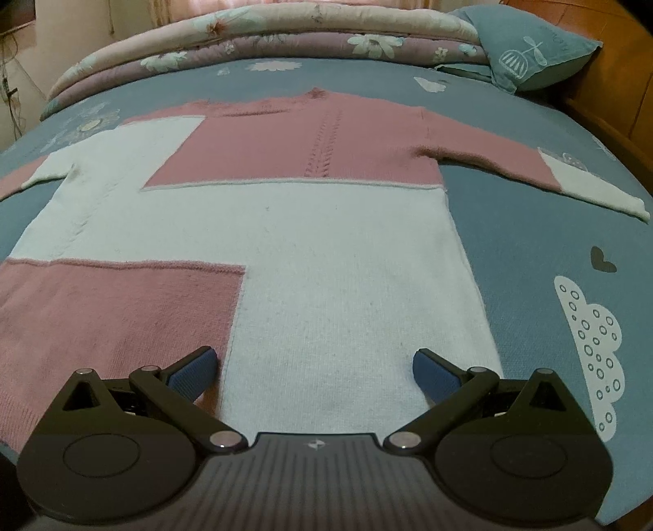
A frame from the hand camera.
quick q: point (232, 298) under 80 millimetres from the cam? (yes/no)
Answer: no
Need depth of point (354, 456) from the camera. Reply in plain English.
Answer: The camera is separated from point (354, 456) by 52 millimetres.
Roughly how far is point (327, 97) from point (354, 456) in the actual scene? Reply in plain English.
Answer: The real-world distance between point (327, 97) and point (354, 456) is approximately 466 millimetres.
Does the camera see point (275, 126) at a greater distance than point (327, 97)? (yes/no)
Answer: no
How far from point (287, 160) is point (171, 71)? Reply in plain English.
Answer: The segment joining point (171, 71) and point (287, 160) has a length of 918 millimetres.
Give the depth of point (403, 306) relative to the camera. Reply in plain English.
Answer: Relative to the camera, point (403, 306) sits at a depth of 166 millimetres.
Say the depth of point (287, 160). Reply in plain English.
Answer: The camera is separated from point (287, 160) by 269 millimetres.
